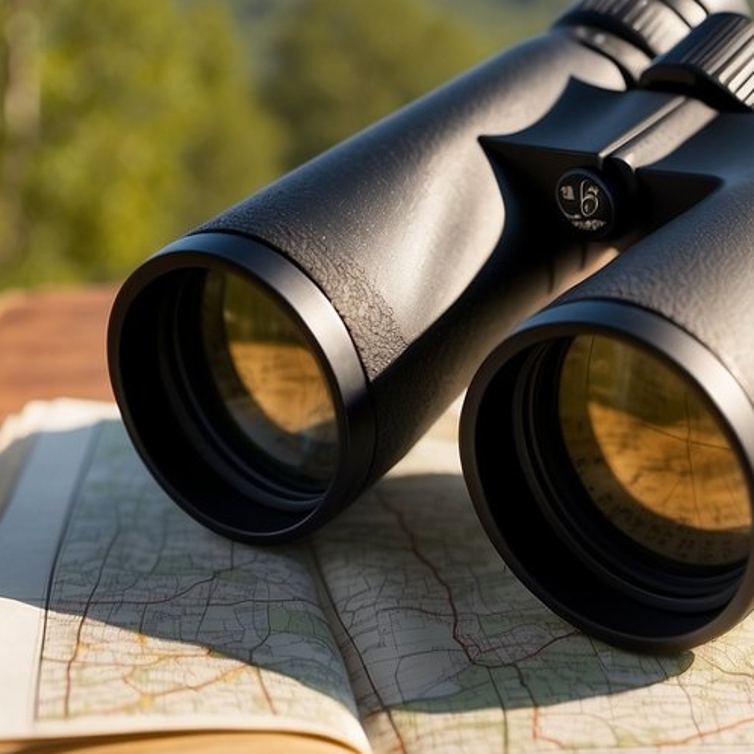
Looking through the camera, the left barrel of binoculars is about 272 mm away.
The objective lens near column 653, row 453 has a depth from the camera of 263 mm.
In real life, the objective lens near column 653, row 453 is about 41 mm long.
